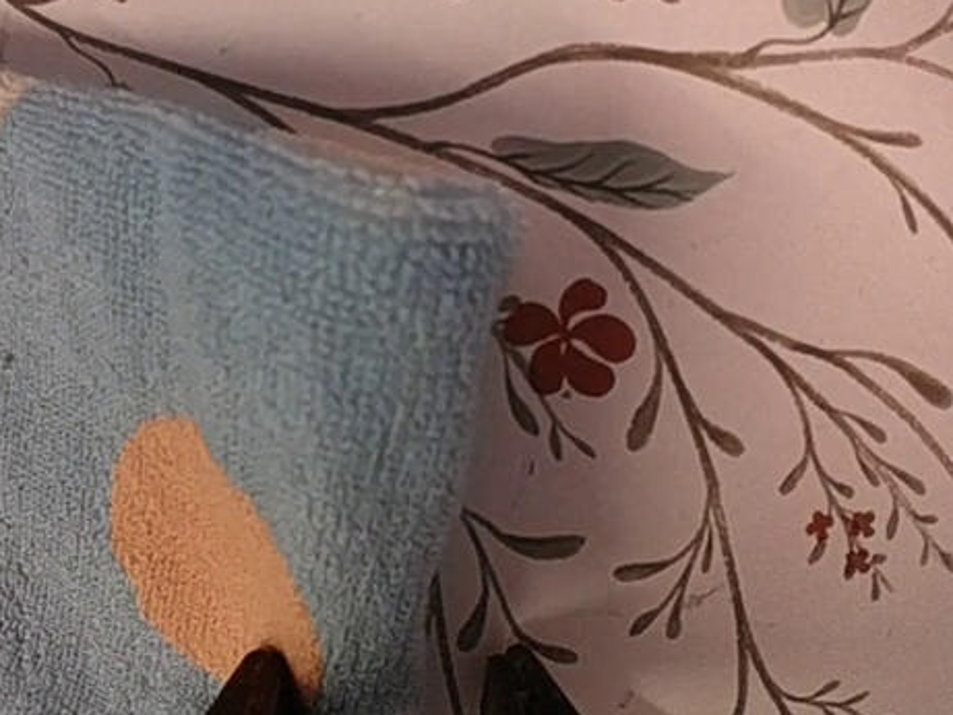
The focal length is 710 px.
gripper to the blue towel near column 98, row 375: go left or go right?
Left

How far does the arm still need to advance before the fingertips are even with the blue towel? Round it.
1 inch

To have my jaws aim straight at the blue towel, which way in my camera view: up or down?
Up

